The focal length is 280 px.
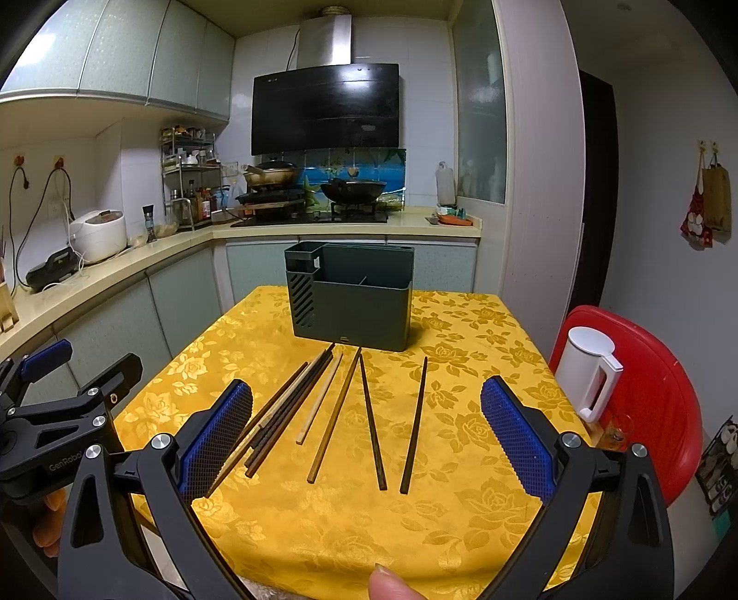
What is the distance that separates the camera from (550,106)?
0.620 metres

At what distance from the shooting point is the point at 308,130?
52.43 inches

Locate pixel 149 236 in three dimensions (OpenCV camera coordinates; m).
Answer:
(-1.035, -0.319, 1.040)

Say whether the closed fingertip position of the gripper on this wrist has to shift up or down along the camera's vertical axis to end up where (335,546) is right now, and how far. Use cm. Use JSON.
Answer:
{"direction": "down", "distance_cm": 17.5}

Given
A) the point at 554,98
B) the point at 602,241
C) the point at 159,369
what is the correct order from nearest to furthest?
the point at 554,98 → the point at 159,369 → the point at 602,241

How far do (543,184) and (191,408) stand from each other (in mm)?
1063

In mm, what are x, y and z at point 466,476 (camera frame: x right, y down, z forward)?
(106, 183, 246)

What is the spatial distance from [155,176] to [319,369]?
145.4 cm

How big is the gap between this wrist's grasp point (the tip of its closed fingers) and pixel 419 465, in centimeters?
20.2

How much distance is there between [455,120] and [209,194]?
152.1 centimetres

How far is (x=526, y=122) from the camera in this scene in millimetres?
660

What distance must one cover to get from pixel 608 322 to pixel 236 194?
1866 millimetres

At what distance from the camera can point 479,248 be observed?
1.094 m

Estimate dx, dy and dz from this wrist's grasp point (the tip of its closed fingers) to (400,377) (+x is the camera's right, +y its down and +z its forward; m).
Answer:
(0.049, 0.074, 0.282)

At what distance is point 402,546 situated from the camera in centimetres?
17.8

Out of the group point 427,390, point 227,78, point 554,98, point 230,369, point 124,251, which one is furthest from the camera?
point 227,78

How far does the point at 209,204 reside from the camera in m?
1.386

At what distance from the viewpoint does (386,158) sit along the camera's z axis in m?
1.492

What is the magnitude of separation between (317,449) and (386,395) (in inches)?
4.98

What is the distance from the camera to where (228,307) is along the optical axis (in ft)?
4.315

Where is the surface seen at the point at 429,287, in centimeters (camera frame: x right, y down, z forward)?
(27.0, -6.6, 119.4)

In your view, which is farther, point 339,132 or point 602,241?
point 602,241

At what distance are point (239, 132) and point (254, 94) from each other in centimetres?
29.4

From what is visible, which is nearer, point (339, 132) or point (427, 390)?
point (427, 390)

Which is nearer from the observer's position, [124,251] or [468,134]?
[124,251]

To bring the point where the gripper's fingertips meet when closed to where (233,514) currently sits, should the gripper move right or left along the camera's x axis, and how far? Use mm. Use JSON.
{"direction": "left", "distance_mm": 130}

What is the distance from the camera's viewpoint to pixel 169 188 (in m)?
1.197
